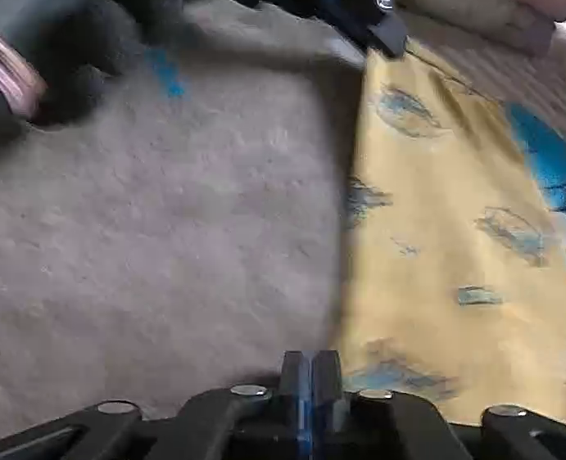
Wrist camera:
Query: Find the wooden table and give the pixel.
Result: Can't see any wooden table
Query: Say how far the pale yellow garment at 463,242 is from the surface at 541,268. (in metres) Roughly is fine. Leave out the unit.
Result: 0.04
Query: the surface at 309,263 vs the surface at 40,25, which is further away
Result: surface at 309,263
Query: what depth is the surface at 427,48 at
(in metres) Roughly is fine. Leave out the unit.
Result: 0.35
